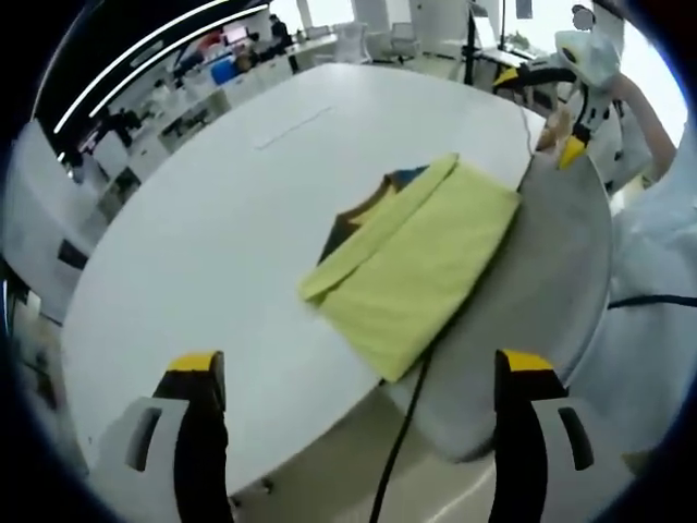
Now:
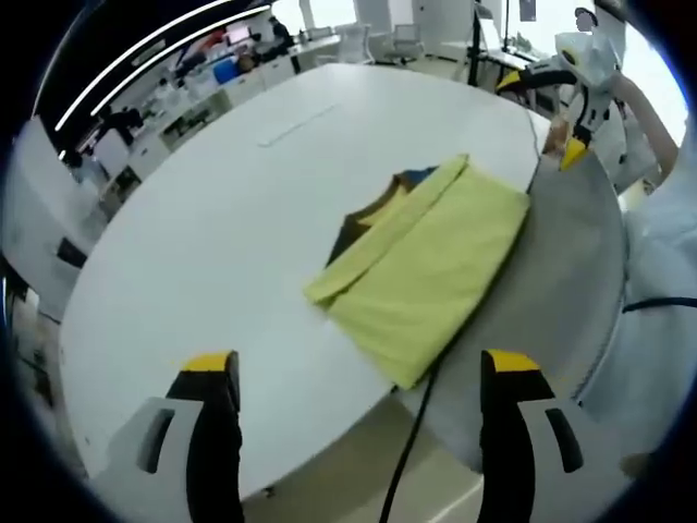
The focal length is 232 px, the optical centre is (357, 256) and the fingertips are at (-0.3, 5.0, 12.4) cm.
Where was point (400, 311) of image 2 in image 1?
[388, 307]
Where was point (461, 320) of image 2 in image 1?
[448, 316]
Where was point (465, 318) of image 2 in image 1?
[452, 314]
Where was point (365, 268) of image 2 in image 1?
[355, 266]
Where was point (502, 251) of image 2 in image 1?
[490, 248]
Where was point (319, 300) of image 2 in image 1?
[310, 297]
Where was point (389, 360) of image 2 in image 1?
[377, 355]
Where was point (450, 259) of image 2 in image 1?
[438, 257]
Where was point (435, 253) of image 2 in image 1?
[424, 250]
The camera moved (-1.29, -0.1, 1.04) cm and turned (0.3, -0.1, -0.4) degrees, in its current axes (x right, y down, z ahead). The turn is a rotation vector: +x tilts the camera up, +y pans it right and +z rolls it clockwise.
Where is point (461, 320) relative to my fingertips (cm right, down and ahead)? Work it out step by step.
In image 1: (448, 316)
Lens distortion: too large to triangulate
Depth by eye ~ 24.3 cm
Right of the camera ~ 12.1 cm
Down from the camera ~ 7.5 cm
Offset = (right, down, depth) - fingertips = (12.1, 7.5, 24.3) - (-0.3, 5.0, 12.4) = (12.4, 2.5, 11.9) cm
Between the fingers? no
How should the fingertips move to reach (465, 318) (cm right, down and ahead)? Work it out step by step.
In image 1: (452, 314)
Lens distortion: too large to triangulate
Depth by eye ~ 24.5 cm
Right of the camera ~ 12.7 cm
Down from the camera ~ 7.4 cm
Offset = (right, down, depth) - fingertips = (12.7, 7.4, 24.5) - (-0.3, 5.0, 12.4) = (13.0, 2.4, 12.1) cm
Between the fingers? no
